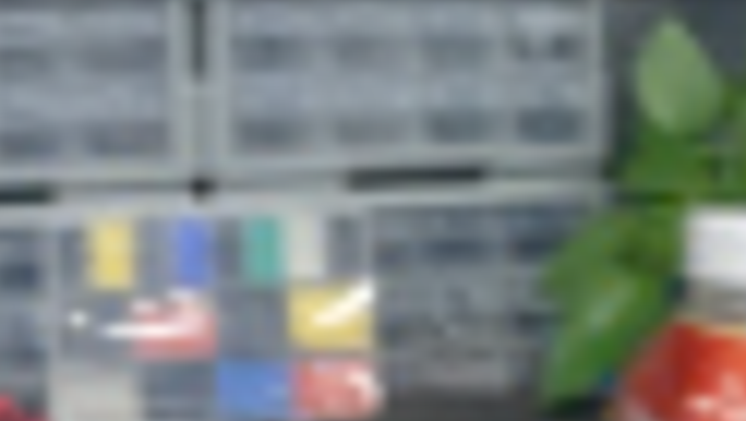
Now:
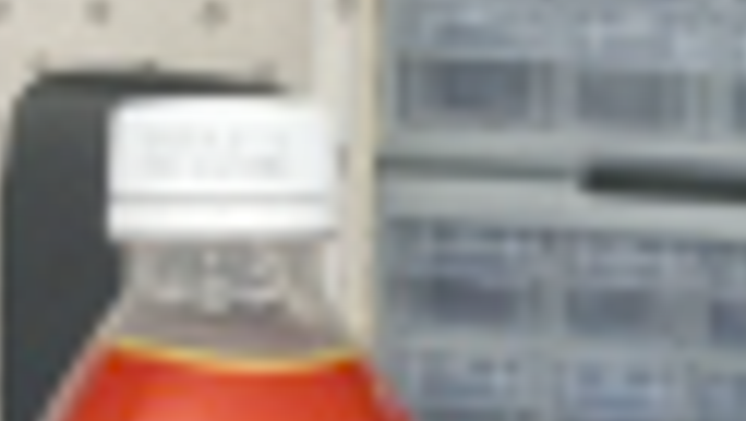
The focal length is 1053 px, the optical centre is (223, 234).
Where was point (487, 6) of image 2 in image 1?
out of view
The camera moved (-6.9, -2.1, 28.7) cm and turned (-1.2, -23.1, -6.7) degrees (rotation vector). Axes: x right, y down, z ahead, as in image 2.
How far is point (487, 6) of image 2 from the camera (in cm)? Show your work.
Same point in image 1: out of view, so can't triangulate
Depth ≈ 39.0 cm
